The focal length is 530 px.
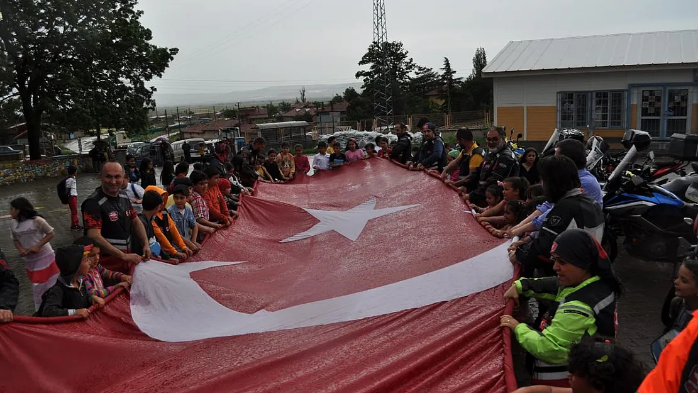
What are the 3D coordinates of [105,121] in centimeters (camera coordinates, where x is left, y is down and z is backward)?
(1204, -374, -2639)

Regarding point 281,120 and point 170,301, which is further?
point 281,120

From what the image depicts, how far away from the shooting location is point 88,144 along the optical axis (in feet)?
159

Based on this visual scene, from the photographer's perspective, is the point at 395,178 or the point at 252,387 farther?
the point at 395,178

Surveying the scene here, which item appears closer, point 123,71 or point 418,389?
point 418,389

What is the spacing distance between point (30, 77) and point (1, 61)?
2482 mm

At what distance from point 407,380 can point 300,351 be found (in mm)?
760

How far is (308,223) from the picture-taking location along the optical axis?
7121 mm

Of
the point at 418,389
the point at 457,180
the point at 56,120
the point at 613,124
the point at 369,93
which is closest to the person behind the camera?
the point at 418,389

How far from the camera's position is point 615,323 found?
2.85 meters

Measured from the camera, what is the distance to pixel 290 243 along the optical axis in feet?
21.2

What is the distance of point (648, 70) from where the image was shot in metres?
18.4

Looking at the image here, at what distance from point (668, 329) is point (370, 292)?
2.29m

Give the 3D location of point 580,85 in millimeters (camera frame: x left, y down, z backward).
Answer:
(-8476, -4048, -19484)

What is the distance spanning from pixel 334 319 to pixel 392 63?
50.0m

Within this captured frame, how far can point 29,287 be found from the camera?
7.56 meters

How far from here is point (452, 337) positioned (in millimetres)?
3336

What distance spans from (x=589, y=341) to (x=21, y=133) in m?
60.9

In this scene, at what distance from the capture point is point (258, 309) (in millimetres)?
4352

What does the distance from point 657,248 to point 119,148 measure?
3201 centimetres

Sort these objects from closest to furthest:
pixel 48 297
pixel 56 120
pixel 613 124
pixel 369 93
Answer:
pixel 48 297, pixel 613 124, pixel 56 120, pixel 369 93

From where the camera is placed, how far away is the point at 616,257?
23.6ft

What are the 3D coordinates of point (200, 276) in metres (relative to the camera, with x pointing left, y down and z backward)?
(1.40, 0.75, -5.00)
